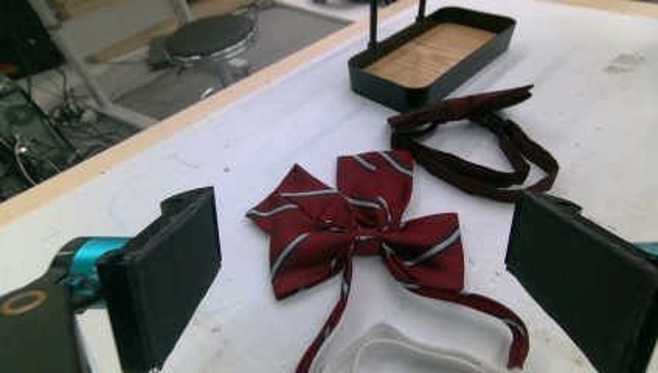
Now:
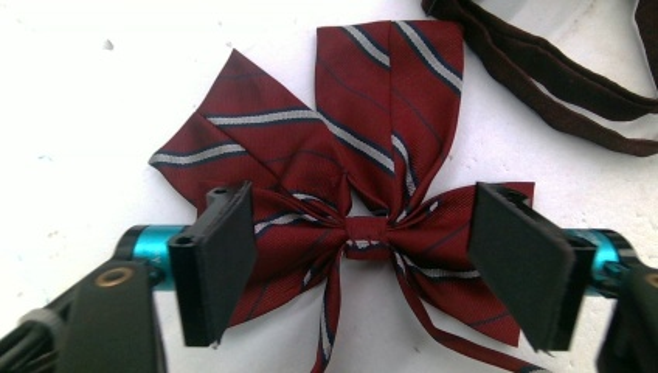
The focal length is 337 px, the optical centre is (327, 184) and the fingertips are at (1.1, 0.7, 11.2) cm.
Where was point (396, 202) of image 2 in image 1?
[382, 222]
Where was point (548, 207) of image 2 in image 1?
[471, 230]
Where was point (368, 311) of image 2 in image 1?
[371, 288]
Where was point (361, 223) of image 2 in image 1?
[362, 230]
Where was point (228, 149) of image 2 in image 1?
[290, 207]
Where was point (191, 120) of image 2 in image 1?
[271, 195]
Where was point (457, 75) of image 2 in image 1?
[410, 171]
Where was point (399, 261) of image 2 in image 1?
[386, 250]
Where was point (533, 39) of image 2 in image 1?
[446, 154]
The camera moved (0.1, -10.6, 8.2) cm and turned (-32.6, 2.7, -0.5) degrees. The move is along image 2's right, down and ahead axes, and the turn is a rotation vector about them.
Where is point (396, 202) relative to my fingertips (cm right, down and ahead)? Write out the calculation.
Same point in image 1: (382, 222)
Lens distortion: small
Without the rotation = (382, 222) rotated by (32.6, -2.7, 0.5) degrees = (371, 19)
Shift in y = 19 - 202 = -183 px
Pixels from centre = 19 - 184 = -165 px
Depth = (focal length × move down - pixels from centre × move ahead) / shift = (337 × (-10.6) - (-165) × 8.2) / (-183) = (-3572.2 - (-1353)) / (-183) = -2219.2 / (-183) = 12.1 cm
Right of the camera = (x - centre x) × depth / focal length = (396 - 327) × 12.1 / 337 = 2.5 cm
Down from the camera = (y - centre y) × depth / focal length = (202 - 184) × 12.1 / 337 = 0.6 cm
From the fingertips = (right, down, depth) - fingertips = (2.5, 0.6, 12.1) - (1.1, 0.7, 11.2) = (1.4, -0.1, 0.9) cm
Between the fingers? maybe
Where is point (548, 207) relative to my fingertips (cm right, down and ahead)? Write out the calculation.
Same point in image 1: (471, 230)
Lens distortion: small
Without the rotation = (471, 230) rotated by (32.6, -2.7, 0.5) degrees = (465, 31)
Shift in y = 31 - 207 = -176 px
Pixels from centre = 31 - 184 = -153 px
Depth = (focal length × move down - pixels from centre × move ahead) / shift = (337 × (-10.6) - (-153) × 8.2) / (-176) = (-3572.2 - (-1254.6)) / (-176) = -2317.6 / (-176) = 13.2 cm
Right of the camera = (x - centre x) × depth / focal length = (548 - 327) × 13.2 / 337 = 8.7 cm
Down from the camera = (y - centre y) × depth / focal length = (207 - 184) × 13.2 / 337 = 0.9 cm
From the fingertips = (right, down, depth) - fingertips = (8.7, 0.9, 13.2) - (1.1, 0.7, 11.2) = (7.6, 0.2, 2.0) cm
Between the fingers? no
